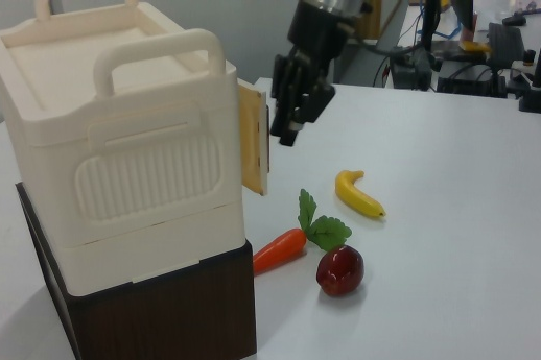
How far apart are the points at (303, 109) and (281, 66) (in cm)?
9.8
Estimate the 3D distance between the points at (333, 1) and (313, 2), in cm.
3.2
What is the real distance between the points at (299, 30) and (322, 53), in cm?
4.0
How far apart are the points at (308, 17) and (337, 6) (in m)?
0.039
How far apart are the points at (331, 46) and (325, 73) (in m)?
0.034
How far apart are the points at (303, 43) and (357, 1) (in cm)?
8.0
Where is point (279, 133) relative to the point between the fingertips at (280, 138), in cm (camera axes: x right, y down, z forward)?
-0.1, -0.9, 1.2
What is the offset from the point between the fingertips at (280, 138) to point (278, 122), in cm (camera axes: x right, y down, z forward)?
-0.3, -2.2, 0.2
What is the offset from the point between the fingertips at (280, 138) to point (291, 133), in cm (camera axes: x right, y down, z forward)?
1.4, -0.1, -3.1
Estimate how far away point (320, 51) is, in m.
0.789
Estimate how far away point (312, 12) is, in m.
0.774
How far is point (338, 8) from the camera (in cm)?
77.3
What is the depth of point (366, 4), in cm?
78.1
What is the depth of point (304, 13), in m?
0.782
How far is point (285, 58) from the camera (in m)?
0.877
